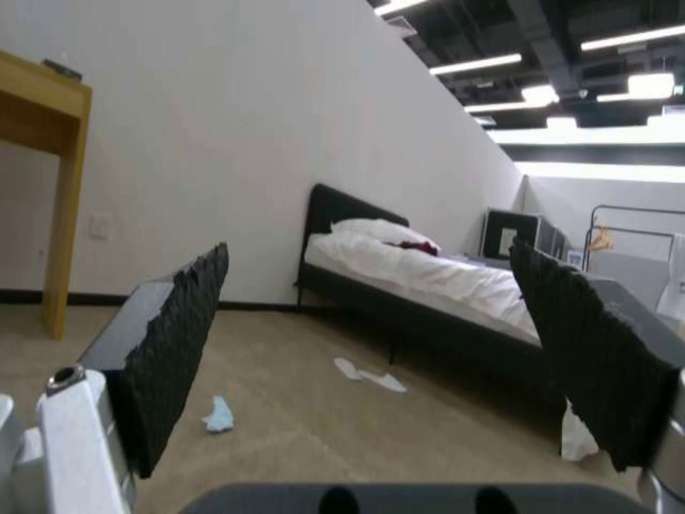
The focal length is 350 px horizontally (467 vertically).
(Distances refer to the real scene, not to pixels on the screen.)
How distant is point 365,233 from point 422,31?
451.3 cm

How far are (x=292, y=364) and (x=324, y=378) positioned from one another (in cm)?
18.7

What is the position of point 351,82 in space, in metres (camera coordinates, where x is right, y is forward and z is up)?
(0.076, 3.085, 1.160)

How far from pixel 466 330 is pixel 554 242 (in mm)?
3882

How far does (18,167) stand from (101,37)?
0.63 meters

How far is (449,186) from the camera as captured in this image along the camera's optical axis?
4.45 m

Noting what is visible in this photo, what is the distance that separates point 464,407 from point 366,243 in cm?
108.7

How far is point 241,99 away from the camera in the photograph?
2.40 m

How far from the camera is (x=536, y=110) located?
742.1 cm

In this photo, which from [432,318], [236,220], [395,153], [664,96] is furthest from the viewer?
[664,96]

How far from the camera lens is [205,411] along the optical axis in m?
1.21

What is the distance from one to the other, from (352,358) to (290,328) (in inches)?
21.09

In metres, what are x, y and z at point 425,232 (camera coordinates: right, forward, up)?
(0.986, 4.157, 0.221)

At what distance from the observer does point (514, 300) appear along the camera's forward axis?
5.691ft

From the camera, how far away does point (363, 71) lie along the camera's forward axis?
10.419 feet

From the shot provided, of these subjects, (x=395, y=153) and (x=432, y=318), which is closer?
(x=432, y=318)

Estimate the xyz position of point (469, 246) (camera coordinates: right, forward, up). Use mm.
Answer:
(1801, 4967, 112)

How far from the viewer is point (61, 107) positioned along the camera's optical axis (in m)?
1.40

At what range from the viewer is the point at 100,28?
5.971 ft

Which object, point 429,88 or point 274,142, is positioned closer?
point 274,142

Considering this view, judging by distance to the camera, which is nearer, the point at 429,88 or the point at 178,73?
the point at 178,73

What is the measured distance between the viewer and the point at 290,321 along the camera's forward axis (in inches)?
103.92

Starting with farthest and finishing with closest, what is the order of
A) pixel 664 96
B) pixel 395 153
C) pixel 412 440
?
pixel 664 96, pixel 395 153, pixel 412 440
